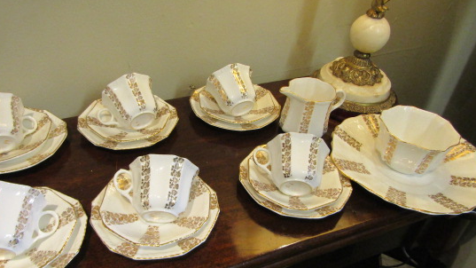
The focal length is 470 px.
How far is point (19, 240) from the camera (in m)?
0.526
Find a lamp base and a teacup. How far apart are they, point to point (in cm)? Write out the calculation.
Lamp base: pixel (359, 92), depth ≈ 79.6 cm
Teacup: pixel (4, 219), depth ≈ 52.5 cm
Gap across the image ≈ 50.6 cm
Depth gap = 79.6 - 52.5 = 27.1 cm
Straight-line distance = √(gap across the image² + depth gap²) = √(50.6² + 27.1²) = 57.4 cm
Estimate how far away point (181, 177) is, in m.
0.584
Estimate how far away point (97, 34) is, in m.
0.742
